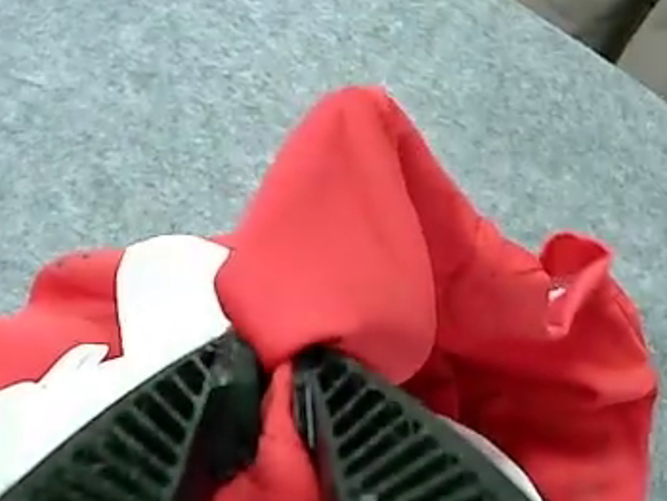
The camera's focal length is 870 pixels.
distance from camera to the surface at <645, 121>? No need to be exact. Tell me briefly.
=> The camera is 45 centimeters from the surface at <645, 121>.
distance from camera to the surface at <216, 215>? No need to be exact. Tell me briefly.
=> The camera is 41 centimeters from the surface at <216, 215>.
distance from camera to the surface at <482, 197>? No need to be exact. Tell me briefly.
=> The camera is 42 centimeters from the surface at <482, 197>.
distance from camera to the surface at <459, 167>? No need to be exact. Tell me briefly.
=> The camera is 43 centimeters from the surface at <459, 167>.
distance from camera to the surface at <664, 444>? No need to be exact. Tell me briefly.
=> The camera is 37 centimeters from the surface at <664, 444>.
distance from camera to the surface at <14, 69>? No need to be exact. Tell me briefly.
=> The camera is 44 centimeters from the surface at <14, 69>.
